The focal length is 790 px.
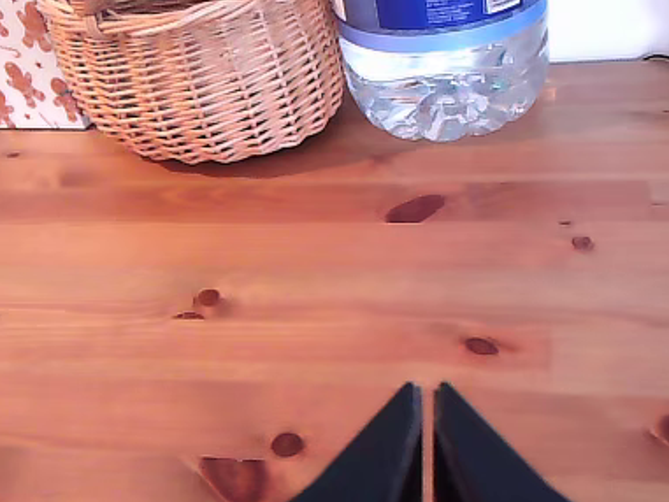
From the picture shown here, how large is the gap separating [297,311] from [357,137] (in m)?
0.20

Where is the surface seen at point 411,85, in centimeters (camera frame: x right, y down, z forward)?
(5.4, -11.6, 55.1)

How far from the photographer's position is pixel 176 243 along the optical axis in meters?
0.53

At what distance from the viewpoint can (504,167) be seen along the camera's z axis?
532 millimetres

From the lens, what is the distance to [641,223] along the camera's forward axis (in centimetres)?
45.3

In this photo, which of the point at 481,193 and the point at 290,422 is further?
the point at 481,193

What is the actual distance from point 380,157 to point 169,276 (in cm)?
17.5

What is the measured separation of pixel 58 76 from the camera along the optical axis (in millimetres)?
665

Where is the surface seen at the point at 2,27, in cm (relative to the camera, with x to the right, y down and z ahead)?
(-25.7, -17.5, 65.0)

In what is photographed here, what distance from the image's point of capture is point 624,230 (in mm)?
452

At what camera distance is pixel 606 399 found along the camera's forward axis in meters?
0.35

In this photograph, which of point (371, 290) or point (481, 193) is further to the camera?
point (481, 193)

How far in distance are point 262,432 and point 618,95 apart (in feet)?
1.26

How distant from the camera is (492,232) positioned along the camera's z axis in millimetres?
474

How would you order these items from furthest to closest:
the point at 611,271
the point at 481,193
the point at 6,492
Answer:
1. the point at 481,193
2. the point at 611,271
3. the point at 6,492

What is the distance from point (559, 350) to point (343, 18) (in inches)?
11.39

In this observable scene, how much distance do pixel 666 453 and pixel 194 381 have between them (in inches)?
9.08

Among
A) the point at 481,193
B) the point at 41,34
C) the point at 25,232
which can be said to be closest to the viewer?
the point at 481,193

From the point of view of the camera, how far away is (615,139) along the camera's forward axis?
0.54 m

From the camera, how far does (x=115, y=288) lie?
49.7 centimetres

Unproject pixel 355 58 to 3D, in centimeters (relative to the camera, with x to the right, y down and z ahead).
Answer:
(1.5, -13.7, 56.6)

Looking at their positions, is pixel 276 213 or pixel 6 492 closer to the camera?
pixel 6 492

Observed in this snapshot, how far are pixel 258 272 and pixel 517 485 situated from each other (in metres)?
0.40
